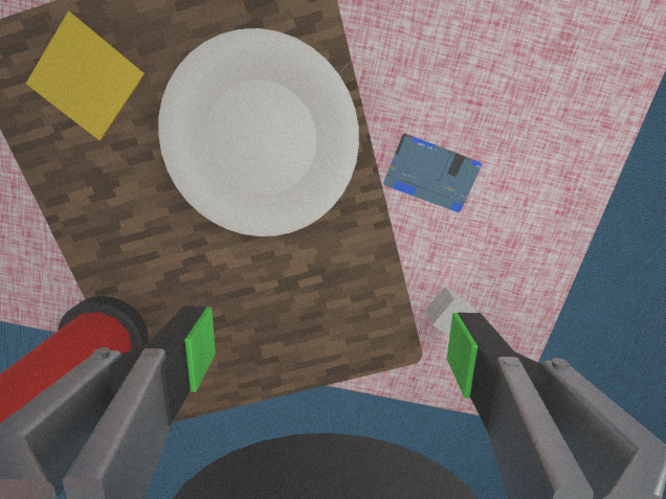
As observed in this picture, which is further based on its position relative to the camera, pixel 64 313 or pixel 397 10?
pixel 64 313

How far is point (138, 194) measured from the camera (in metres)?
0.41

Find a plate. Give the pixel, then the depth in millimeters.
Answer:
(259, 132), 386 millimeters

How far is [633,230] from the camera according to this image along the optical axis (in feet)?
3.87

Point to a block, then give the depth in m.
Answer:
(445,309), 0.408 m

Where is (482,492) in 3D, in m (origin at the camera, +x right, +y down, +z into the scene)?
(0.545, 0.887, 1.463)

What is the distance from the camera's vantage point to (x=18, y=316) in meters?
0.45

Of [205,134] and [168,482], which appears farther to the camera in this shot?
[168,482]

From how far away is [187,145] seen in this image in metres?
0.38

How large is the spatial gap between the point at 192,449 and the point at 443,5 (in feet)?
4.96

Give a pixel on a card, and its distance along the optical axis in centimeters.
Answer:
(431, 173), 40.2 centimeters

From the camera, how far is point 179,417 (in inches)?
19.11

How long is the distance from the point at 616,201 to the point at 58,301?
4.396 ft

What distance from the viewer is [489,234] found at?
1.382 feet

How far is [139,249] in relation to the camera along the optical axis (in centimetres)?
42.3

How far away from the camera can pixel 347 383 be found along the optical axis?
47.3 centimetres

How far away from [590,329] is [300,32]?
4.330 ft

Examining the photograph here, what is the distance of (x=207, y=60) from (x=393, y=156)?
0.631 ft

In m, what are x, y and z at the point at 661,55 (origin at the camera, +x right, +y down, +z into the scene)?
(0.304, -0.180, 0.372)

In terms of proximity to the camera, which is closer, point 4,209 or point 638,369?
point 4,209

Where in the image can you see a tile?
[85,76]
